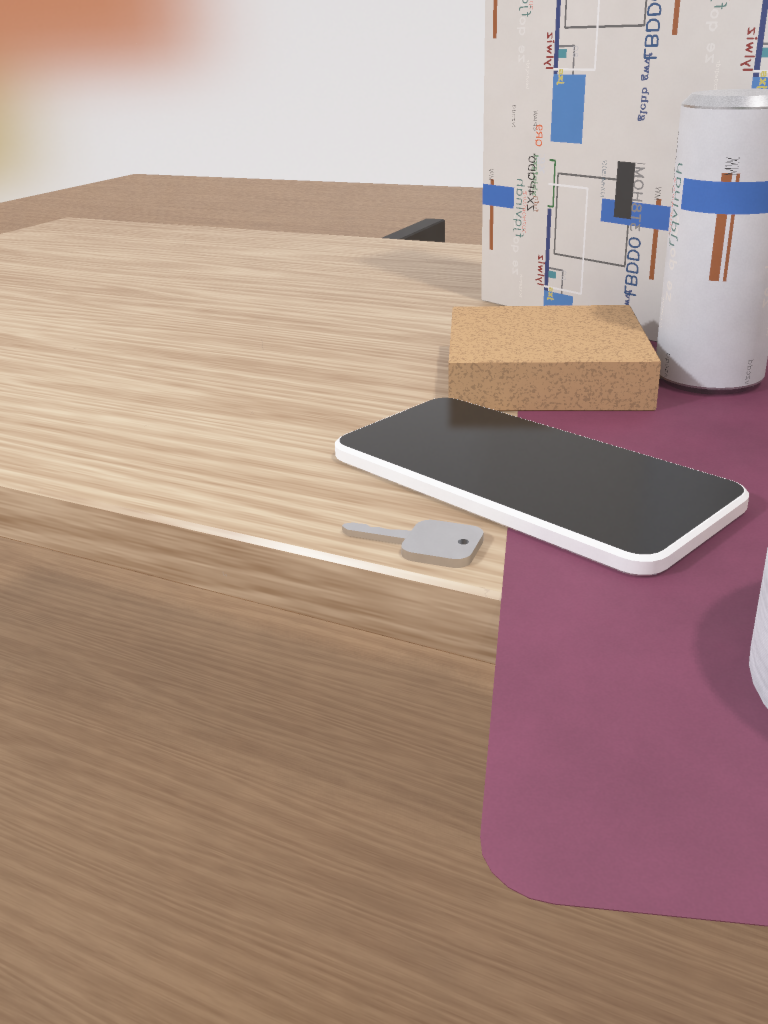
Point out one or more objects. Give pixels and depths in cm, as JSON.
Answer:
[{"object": "can", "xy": [717, 246], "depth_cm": 43.1}, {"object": "phone", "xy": [548, 483], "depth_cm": 36.4}]

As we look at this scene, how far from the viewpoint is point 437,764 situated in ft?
3.749

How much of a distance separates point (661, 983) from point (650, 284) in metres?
0.665

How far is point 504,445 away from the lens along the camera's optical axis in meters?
0.398

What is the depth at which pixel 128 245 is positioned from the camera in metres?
0.843

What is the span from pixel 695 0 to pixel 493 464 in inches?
10.45

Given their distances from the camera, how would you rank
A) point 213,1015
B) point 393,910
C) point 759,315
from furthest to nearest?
point 393,910 → point 213,1015 → point 759,315

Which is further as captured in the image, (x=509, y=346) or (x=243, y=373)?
(x=243, y=373)

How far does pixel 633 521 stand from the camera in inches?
13.15

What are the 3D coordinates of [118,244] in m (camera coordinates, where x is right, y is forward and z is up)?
(-0.237, 0.849, 0.238)

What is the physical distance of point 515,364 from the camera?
44.3 centimetres

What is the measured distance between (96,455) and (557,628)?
0.764 feet

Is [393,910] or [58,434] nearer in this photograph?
[58,434]

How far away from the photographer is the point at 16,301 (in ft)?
2.222

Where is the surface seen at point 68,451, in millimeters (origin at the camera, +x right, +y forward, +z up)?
(-142, 430, 27)

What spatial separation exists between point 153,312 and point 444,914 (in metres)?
0.656

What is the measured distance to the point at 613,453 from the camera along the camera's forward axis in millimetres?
387

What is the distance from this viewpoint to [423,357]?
0.533 metres
